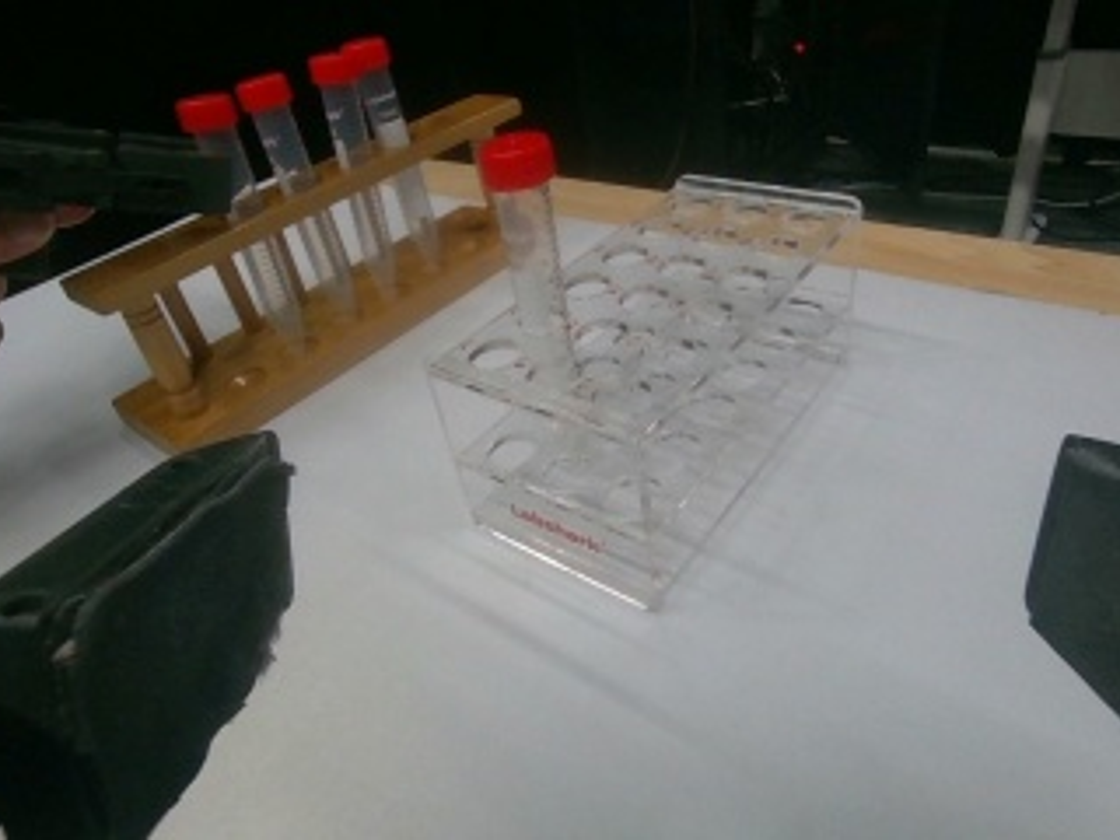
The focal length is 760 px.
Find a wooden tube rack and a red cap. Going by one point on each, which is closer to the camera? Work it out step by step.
Wooden tube rack: pixel (232, 379), depth: about 35.6 cm
Red cap: pixel (516, 155), depth: about 21.1 cm
Comparison: 21.1 < 35.6
Closer to the camera: red cap
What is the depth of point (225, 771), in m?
0.215
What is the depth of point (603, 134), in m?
1.617
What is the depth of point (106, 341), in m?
0.442
